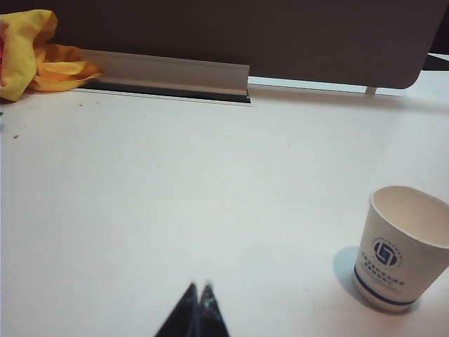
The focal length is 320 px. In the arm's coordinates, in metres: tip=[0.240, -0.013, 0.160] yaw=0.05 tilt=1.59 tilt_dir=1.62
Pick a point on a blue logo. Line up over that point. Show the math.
Blue logo: at (385, 254)
Going straight down, the gripper lands: below the image
Offset right in the image ~ 0.130 m
Offset up in the image ~ 0.118 m
Image right, in the arm's axes = (cos(yaw), sin(yaw)) = (cos(0.05), sin(0.05)) = (0.999, 0.050)
Image up, in the arm's axes = (-sin(yaw), cos(yaw)) = (-0.050, 0.999)
Move = offset right * image right + offset up * image up = 0.130 * (0.999, 0.050) + 0.118 * (-0.050, 0.999) = (0.124, 0.124) m
New position = tip + move = (0.240, -0.013) + (0.124, 0.124) = (0.364, 0.111) m
Length of the move = sqrt(0.124**2 + 0.124**2) = 0.175 m
Lined up to begin with (within 0.02 m)? 0.175 >= 0.02, so no
